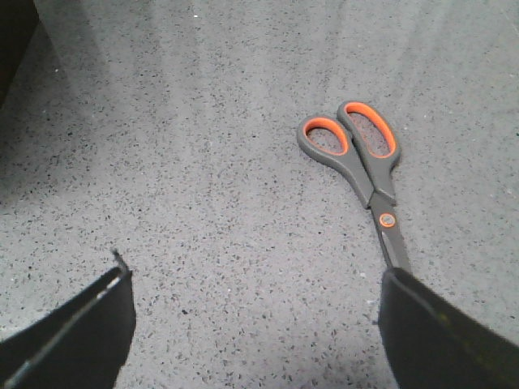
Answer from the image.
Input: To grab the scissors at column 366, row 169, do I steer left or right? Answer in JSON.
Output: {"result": "right"}
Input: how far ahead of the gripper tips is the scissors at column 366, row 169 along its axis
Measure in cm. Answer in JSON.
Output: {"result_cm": 19.1}
